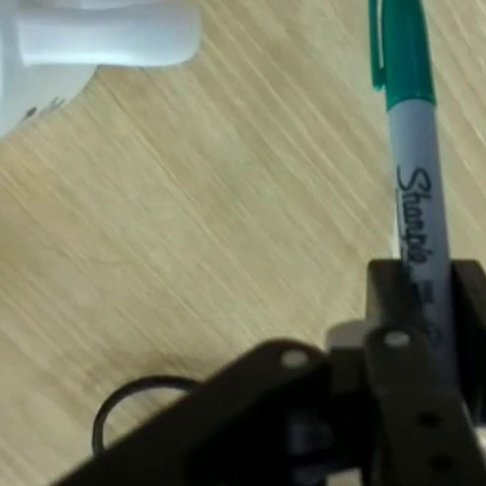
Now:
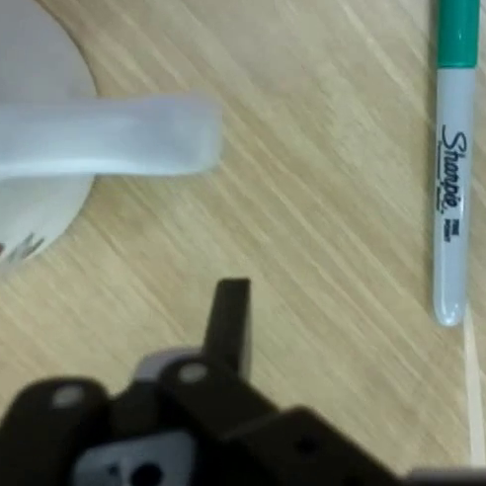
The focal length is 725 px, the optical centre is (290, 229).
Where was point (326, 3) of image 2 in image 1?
out of view
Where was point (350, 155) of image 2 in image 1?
[314, 40]
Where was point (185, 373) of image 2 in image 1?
on the gripper
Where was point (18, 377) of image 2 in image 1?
[46, 203]
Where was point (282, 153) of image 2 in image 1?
[258, 35]
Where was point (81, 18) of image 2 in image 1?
out of view
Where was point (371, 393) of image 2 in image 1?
[322, 232]
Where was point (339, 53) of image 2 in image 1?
out of view
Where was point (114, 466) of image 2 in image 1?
on the gripper
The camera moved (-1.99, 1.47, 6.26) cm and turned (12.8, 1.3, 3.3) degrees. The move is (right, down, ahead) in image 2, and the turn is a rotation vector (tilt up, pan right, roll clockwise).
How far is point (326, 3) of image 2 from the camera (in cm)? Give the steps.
In image 1: out of view, so can't triangulate
Depth: about 23.5 cm
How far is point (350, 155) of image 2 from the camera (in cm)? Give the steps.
In image 1: (314, 40)
Lens distortion: small
Corrected for the turn = (314, 40) rotated by (-12.8, -1.3, -3.3) degrees = (291, 205)
Shift in x = 291 - 350 = -59 px
Pixels from centre = 291 - 290 = 1 px
Depth = (focal length * move right - pixels from centre * move ahead) / shift = (725 * (-1.99) - 1 * 6.26) / (-59) = (-1442.75 - 6.26) / (-59) = -1449.01 / (-59) = 24.6 cm
